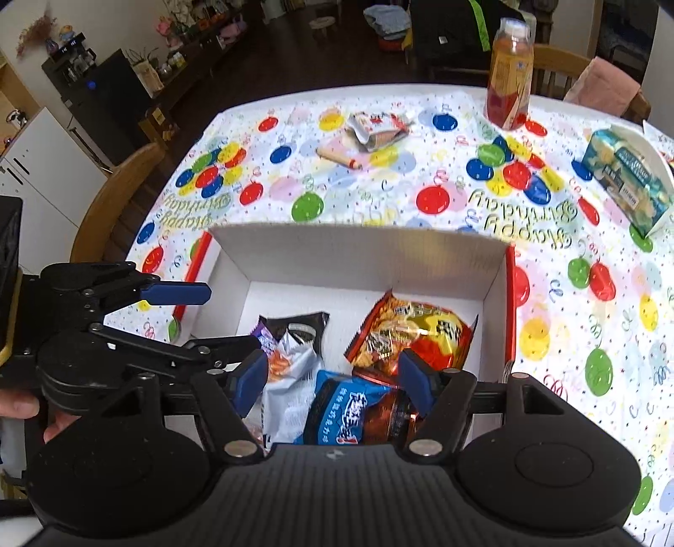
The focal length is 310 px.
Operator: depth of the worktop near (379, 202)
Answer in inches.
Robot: 15.6 in.
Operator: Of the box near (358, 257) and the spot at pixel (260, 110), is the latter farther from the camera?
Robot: Yes.
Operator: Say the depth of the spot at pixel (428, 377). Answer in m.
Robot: 0.102 m.
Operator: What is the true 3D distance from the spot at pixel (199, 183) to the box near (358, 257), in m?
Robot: 0.368 m.
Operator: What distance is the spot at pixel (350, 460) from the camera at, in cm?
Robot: 5.3 cm.
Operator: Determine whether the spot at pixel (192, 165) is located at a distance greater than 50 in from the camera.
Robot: No.
